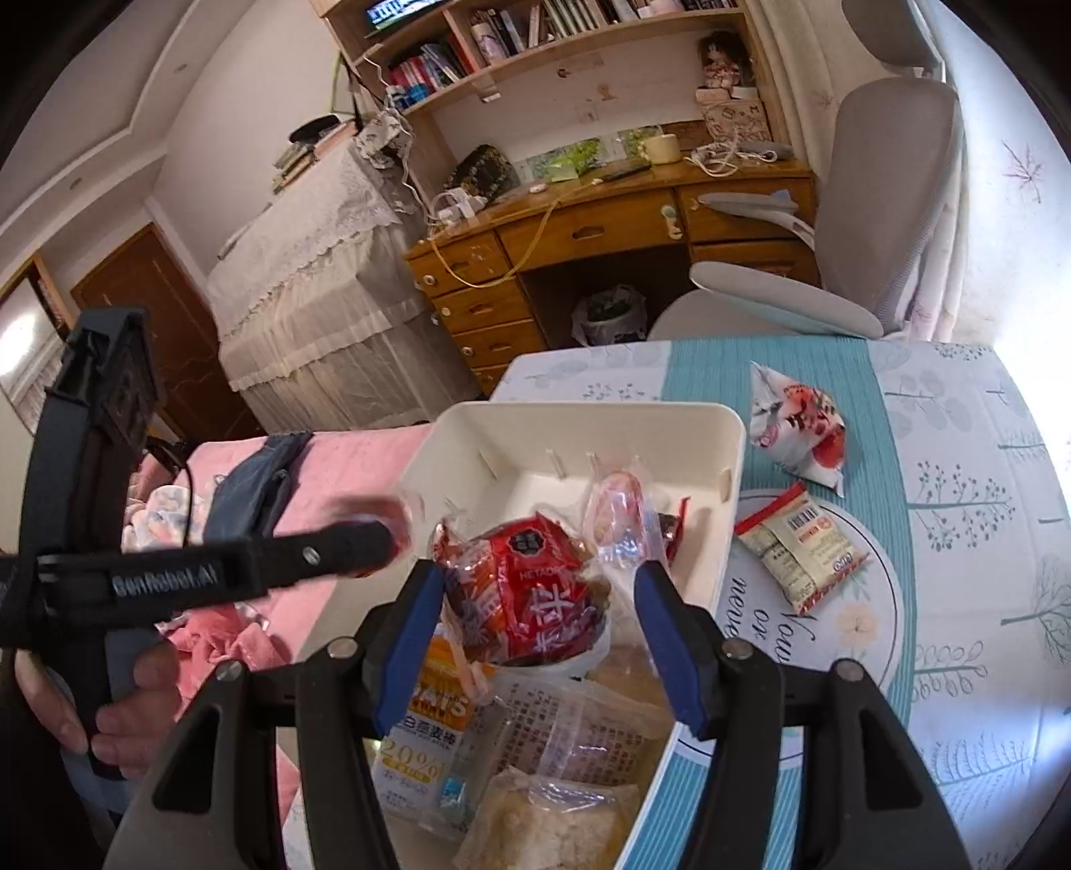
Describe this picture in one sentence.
A gripper reaches over a white bin of packaged snacks on a cloth-covered table, with another hand-held gripper at the left and a bedroom with a wooden desk and office chair behind.

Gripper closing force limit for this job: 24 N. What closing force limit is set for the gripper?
24 N

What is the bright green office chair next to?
The chair is grey; it's next to the wooden desk.

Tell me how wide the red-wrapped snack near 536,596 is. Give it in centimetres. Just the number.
4.8

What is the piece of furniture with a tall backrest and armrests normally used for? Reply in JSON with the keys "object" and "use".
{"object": "office chair", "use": "sitting at a desk"}

